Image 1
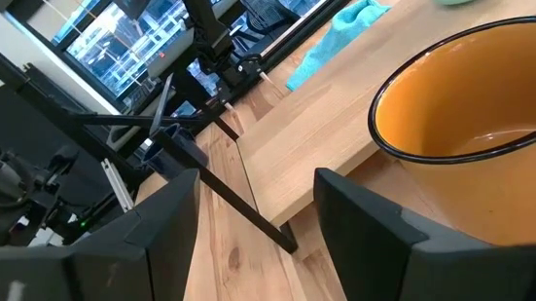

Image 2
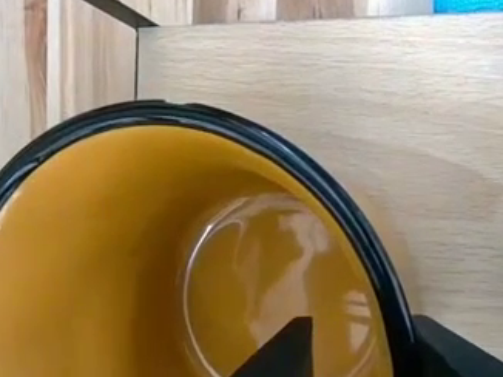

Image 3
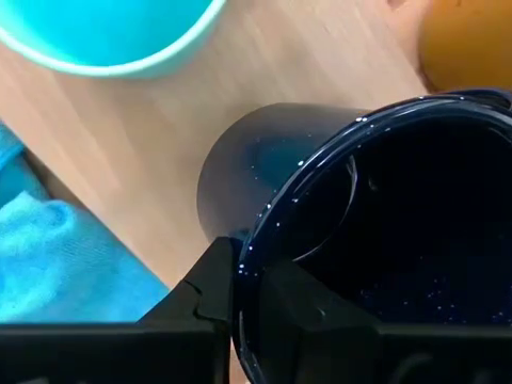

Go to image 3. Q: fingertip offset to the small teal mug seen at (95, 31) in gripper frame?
7.1 cm to the left, 7.4 cm up and 9.8 cm forward.
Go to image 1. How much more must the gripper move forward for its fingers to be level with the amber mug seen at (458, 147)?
12.3 cm.
